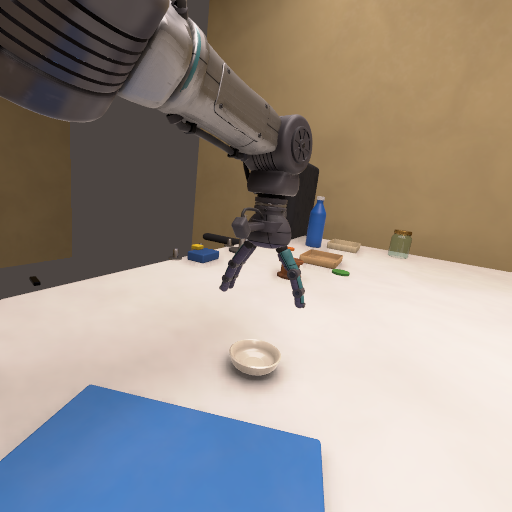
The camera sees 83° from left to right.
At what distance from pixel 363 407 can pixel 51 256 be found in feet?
11.842

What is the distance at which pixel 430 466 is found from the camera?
26.3 centimetres

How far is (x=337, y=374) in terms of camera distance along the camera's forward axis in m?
0.386

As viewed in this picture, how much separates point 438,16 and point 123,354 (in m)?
2.175

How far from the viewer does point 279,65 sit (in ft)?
6.347

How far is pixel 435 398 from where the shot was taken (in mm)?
361

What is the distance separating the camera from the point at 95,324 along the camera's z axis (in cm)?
43.6

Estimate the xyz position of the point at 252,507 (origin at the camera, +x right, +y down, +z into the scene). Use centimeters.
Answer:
(-0.2, 17.5, 19.9)

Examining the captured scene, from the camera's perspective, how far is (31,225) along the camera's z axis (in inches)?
112.17

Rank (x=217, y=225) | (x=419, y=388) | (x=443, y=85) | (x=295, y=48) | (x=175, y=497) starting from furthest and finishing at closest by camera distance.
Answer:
(x=217, y=225), (x=295, y=48), (x=443, y=85), (x=419, y=388), (x=175, y=497)

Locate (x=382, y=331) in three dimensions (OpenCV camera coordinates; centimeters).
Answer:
(23.7, 14.2, 53.7)

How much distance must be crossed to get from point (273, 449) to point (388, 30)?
2161 millimetres

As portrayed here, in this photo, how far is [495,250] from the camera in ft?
5.215

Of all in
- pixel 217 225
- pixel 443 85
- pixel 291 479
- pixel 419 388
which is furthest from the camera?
pixel 217 225

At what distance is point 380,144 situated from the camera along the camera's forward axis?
1.750 m

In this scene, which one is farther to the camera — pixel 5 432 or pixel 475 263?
pixel 475 263

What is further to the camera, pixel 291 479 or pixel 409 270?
pixel 409 270

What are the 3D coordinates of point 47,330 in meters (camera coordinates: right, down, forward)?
(-0.295, 0.105, 0.404)

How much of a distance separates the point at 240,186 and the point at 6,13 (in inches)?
83.86

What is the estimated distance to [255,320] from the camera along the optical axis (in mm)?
517

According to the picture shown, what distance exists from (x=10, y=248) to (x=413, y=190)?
3.454 metres

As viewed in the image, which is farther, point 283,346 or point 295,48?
point 295,48

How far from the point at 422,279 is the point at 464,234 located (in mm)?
918
